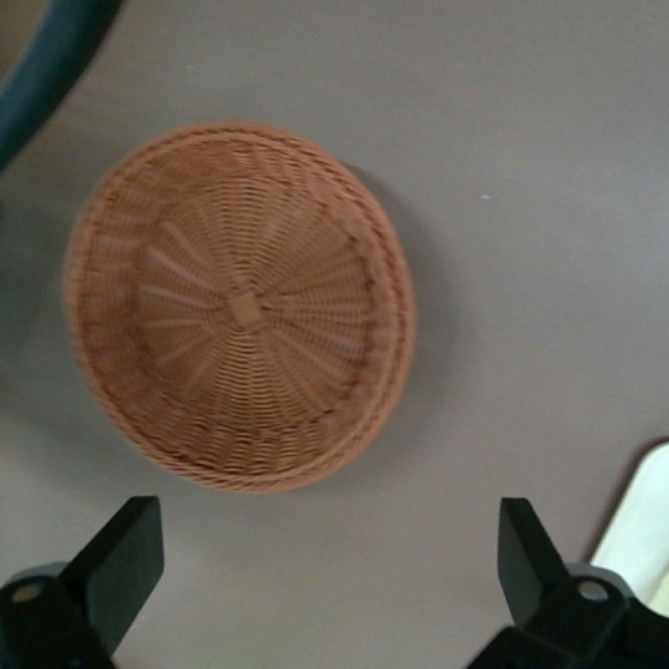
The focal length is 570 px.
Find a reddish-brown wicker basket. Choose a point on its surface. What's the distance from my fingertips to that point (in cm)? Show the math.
Where the fingertips would meet: pixel (335, 505), depth ≈ 16.3 cm
Reddish-brown wicker basket: pixel (241, 307), depth ≈ 48.1 cm
Ahead = object depth - fingertip depth = 48.1 - 16.3 = 31.8 cm
Right of the fingertips ≈ -10.2 cm
Down from the fingertips ≈ -6.4 cm
Straight-line distance = √(ahead² + right² + down²) = √(31.8² + (-10.2)² + (-6.4)²) = 34.0 cm
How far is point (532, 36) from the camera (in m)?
0.417
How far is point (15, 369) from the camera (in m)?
0.563
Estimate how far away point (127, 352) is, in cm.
50.1
